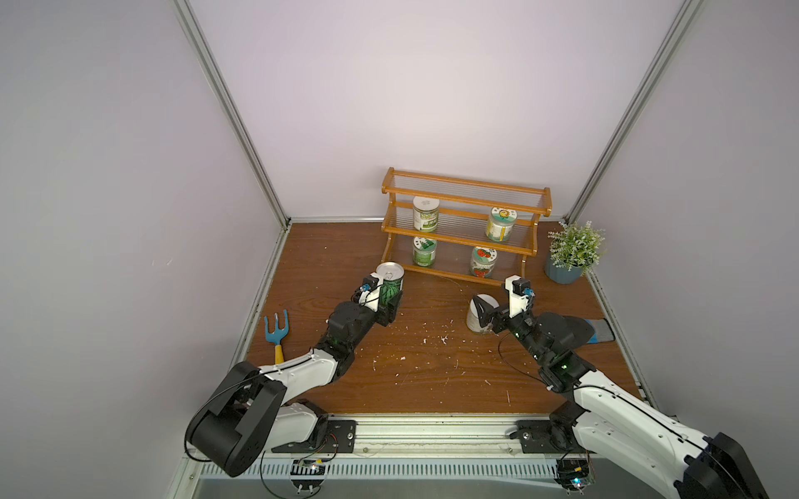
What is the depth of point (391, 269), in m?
0.823
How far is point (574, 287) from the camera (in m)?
1.037
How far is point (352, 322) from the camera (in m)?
0.649
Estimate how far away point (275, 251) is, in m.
1.206
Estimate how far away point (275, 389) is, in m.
0.452
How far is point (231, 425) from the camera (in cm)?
43.2
